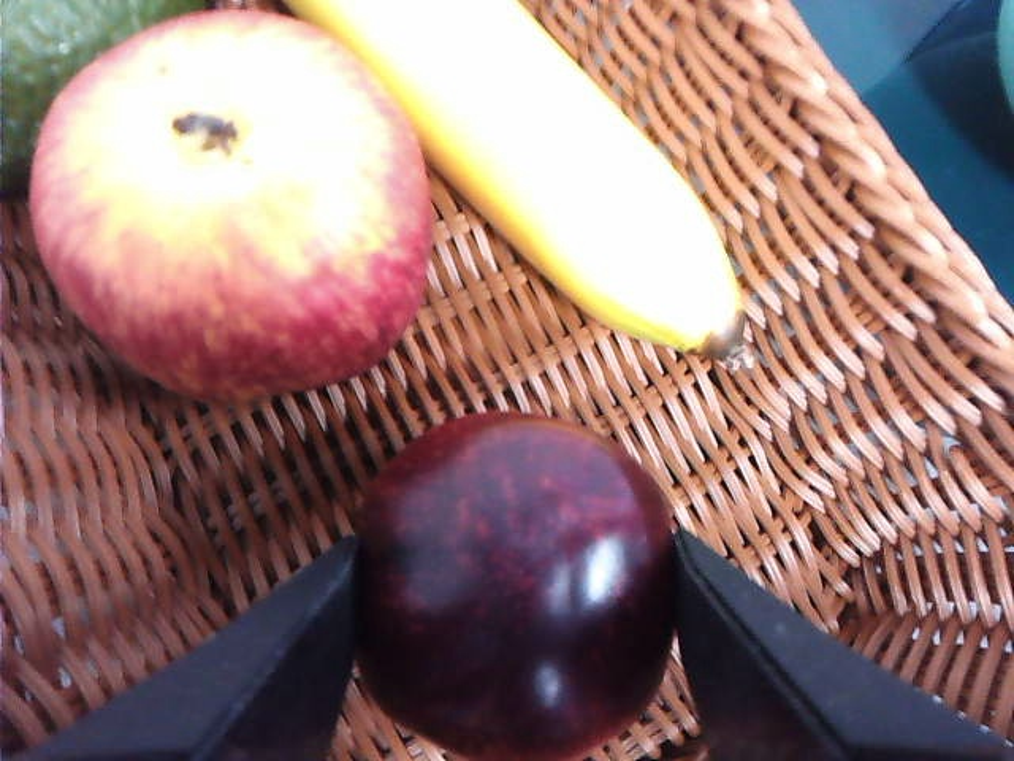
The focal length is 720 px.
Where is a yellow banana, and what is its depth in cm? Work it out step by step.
Location: (539, 160)
Edge pixels: (475, 210), (602, 90)
Size in the image = sqrt((602 - 475)**2 + (210 - 90)**2) = 175 px
Physical size ~ 3.9 cm
Depth = focal length * physical size / size in the image = 720 * 3.9 / 175 = 16.0 cm
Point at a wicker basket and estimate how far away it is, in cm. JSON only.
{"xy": [856, 333], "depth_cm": 15.3}
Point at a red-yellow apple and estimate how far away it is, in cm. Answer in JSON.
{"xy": [232, 197], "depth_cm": 11.5}
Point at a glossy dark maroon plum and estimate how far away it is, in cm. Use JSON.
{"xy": [515, 579], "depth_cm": 9.9}
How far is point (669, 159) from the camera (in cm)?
17.8
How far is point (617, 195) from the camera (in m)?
0.15
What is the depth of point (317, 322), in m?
0.12
